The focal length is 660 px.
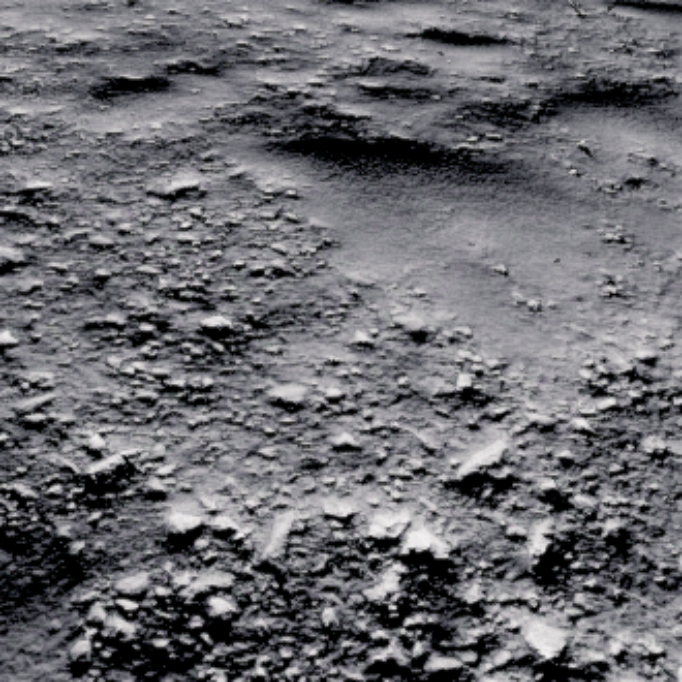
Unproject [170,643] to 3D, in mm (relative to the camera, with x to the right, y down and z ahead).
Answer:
(-343, 588, 1378)

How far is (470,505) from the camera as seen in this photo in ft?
5.57

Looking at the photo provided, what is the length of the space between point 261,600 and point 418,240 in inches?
58.0

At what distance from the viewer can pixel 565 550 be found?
1.64m

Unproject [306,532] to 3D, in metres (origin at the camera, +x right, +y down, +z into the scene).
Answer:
(-0.08, 0.43, 1.59)

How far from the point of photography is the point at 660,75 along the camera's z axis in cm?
420

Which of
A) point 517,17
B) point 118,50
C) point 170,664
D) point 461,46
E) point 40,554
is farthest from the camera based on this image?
point 517,17

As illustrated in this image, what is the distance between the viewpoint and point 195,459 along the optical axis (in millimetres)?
1689

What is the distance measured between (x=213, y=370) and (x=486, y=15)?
13.8 feet

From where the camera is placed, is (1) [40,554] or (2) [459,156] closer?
(1) [40,554]

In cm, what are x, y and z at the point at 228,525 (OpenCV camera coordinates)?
(-26, 41, 157)

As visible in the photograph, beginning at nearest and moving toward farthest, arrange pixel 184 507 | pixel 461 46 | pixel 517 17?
1. pixel 184 507
2. pixel 461 46
3. pixel 517 17

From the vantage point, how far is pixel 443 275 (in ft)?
7.76

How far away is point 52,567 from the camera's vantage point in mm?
1451

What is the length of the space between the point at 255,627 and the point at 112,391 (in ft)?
2.43

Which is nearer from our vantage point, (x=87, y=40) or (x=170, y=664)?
(x=170, y=664)

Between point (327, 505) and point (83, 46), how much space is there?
10.7 feet

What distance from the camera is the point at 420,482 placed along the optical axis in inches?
68.0

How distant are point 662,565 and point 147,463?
123 centimetres

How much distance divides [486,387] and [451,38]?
3.27m

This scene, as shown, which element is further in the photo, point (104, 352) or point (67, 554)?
point (104, 352)

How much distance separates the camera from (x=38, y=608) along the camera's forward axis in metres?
1.39

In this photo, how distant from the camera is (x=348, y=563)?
1.55m
